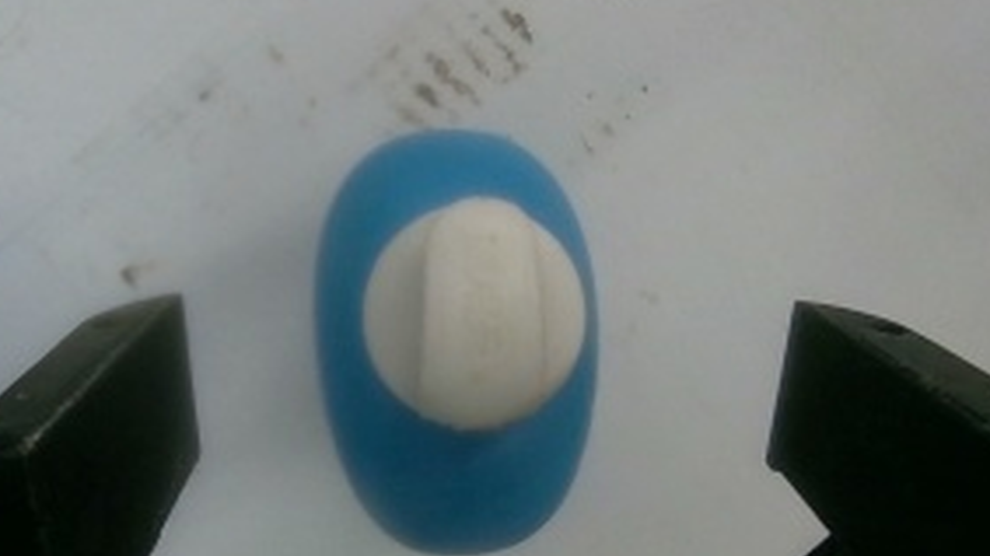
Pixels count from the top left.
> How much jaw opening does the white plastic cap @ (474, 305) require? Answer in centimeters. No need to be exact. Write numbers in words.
three centimetres
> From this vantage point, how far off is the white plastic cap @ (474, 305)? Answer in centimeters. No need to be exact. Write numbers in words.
ten centimetres
